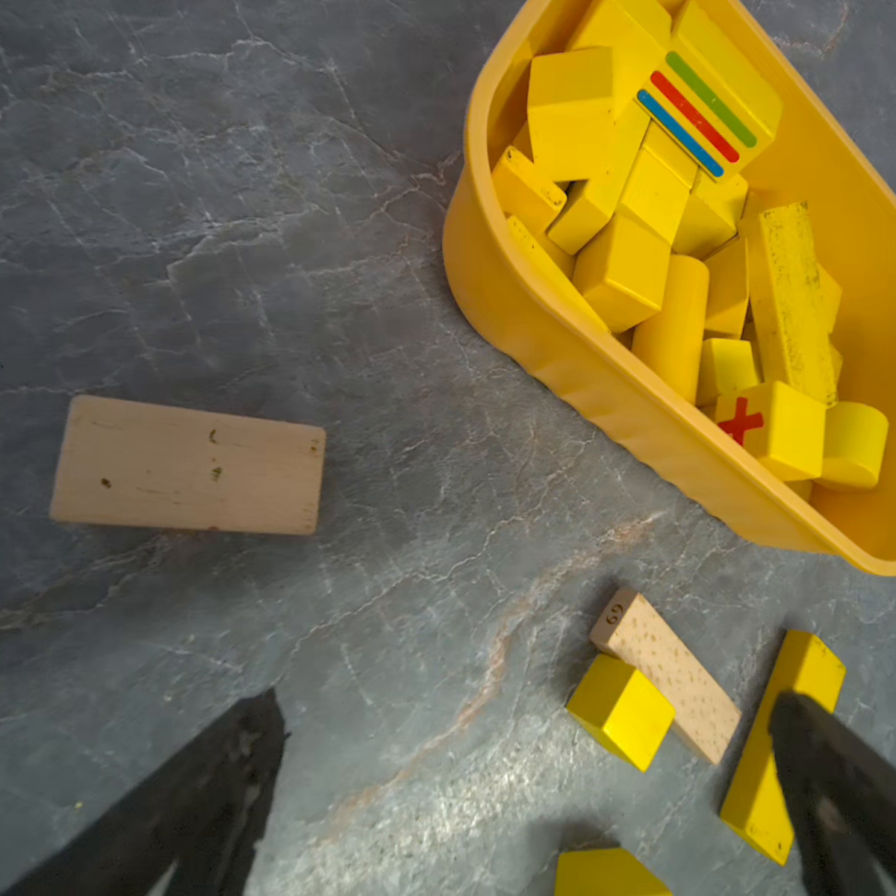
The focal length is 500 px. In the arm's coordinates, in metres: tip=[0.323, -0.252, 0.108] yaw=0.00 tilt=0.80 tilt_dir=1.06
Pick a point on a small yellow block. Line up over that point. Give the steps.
Small yellow block: pixel (617, 704)
Where the gripper would land: (394, 647)
Gap right in the picture ~ 0.075 m
Gap up in the picture ~ -0.019 m
Picture right, in the arm's axes = (cos(yaw), sin(yaw)) = (cos(0.00), sin(0.00)) = (1.000, 0.000)
Picture up, in the arm's axes = (-sin(yaw), cos(yaw)) = (0.000, 1.000)
Move = gap right * picture right + gap up * picture up = 0.075 * (1.000, 0.000) + (-0.019) * (0.000, 1.000) = (0.075, -0.019) m
Goal = tip + move = (0.323, -0.252) + (0.075, -0.019) = (0.398, -0.271) m
Length of the move = sqrt(0.075**2 + (-0.019)**2) = 0.077 m
Lined up to begin with (within 0.02 m)? 0.077 >= 0.02, so no
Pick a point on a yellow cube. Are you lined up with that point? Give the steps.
Yellow cube: pixel (573, 79)
Where the gripper would land: (394, 647)
Gap right in the picture ~ 0.040 m
Gap up in the picture ~ 0.183 m
Picture right, in the arm's axes = (cos(yaw), sin(yaw)) = (cos(0.00), sin(0.00)) = (1.000, 0.000)
Picture up, in the arm's axes = (-sin(yaw), cos(yaw)) = (0.000, 1.000)
Move = gap right * picture right + gap up * picture up = 0.040 * (1.000, 0.000) + 0.183 * (0.000, 1.000) = (0.040, 0.183) m
Goal = tip + move = (0.323, -0.252) + (0.040, 0.183) = (0.363, -0.069) m
Length of the move = sqrt(0.040**2 + 0.183**2) = 0.187 m
Lined up (within 0.02 m)? 0.187 >= 0.02, so no
